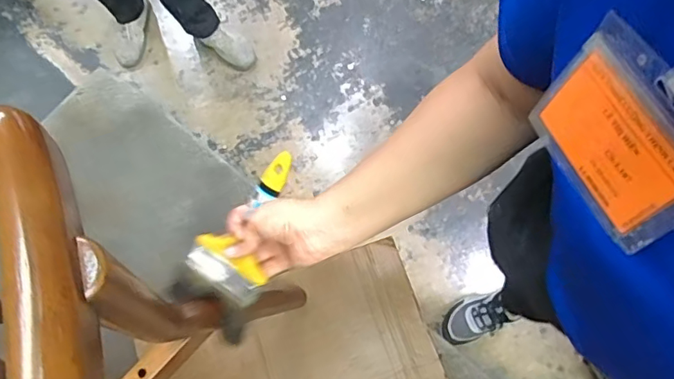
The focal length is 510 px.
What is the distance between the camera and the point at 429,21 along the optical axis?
1600 millimetres

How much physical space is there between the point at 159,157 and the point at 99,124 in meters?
0.14

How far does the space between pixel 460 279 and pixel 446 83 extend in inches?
38.94

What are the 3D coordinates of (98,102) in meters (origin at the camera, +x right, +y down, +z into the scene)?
(-0.521, -0.190, 1.117)

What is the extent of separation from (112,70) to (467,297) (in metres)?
1.24

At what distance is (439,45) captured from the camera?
1.58 meters

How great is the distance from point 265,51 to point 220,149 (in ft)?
1.19

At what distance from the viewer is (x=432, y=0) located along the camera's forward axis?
1.62 metres

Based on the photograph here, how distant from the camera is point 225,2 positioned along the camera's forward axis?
1662mm

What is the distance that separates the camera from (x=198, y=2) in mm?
1462

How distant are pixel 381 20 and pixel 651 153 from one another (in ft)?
4.77

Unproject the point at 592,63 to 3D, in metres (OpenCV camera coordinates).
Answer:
(0.135, -0.066, 0.270)

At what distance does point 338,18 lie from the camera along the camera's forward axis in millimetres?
1630

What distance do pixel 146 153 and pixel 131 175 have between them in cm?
5.9

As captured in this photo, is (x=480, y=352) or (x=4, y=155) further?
(x=480, y=352)

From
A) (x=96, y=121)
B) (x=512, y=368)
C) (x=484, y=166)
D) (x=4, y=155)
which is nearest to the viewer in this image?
(x=4, y=155)

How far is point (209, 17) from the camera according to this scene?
4.943ft

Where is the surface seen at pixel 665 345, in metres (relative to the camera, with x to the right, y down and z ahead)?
(0.184, 0.088, 0.288)

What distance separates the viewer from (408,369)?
36.84 inches

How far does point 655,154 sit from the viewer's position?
0.817ft

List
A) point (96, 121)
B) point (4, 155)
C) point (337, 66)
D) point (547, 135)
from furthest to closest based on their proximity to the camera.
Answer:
point (337, 66) → point (96, 121) → point (547, 135) → point (4, 155)

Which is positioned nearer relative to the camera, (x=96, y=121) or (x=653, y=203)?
(x=653, y=203)
